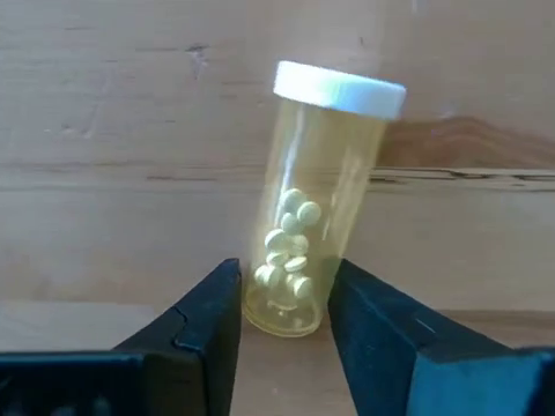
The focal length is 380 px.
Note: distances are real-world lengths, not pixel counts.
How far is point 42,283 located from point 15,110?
0.051 meters

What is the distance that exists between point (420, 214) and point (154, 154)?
7.4 centimetres

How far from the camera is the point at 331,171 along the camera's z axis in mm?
94

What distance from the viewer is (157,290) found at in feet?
0.361

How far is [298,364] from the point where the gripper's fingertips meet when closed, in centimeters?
3.4

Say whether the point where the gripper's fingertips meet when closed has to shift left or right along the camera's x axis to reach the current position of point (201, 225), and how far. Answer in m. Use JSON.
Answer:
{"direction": "left", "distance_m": 0.025}

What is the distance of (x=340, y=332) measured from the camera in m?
0.093

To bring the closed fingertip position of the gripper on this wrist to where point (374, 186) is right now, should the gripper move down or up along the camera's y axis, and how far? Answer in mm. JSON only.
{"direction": "up", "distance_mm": 24}

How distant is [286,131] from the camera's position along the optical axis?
0.305 feet

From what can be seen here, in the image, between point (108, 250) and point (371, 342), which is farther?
point (108, 250)

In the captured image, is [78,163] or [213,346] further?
[78,163]

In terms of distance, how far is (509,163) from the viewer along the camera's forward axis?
0.102 meters

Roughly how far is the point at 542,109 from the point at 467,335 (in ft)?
0.218

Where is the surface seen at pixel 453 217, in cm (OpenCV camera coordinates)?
(4.9, 0.3, 10.6)

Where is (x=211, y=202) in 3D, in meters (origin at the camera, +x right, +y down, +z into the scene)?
(-0.018, -0.001, 0.102)

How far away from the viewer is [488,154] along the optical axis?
0.331 ft

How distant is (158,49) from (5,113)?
0.044 meters

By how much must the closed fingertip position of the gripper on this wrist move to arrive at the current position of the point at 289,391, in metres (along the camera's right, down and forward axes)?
(0.000, 0.042, 0.015)

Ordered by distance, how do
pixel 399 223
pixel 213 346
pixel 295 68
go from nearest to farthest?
pixel 213 346 → pixel 295 68 → pixel 399 223

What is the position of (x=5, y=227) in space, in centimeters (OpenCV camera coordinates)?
(-7.8, 0.5, 10.2)

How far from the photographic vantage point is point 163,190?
0.329 ft

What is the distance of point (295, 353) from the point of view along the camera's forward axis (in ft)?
0.391

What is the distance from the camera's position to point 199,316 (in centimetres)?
6.9

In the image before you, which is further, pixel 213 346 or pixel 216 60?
pixel 216 60

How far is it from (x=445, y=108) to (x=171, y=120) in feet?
0.227

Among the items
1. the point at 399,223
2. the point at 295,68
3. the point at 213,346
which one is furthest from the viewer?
the point at 399,223

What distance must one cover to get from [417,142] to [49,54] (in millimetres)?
95
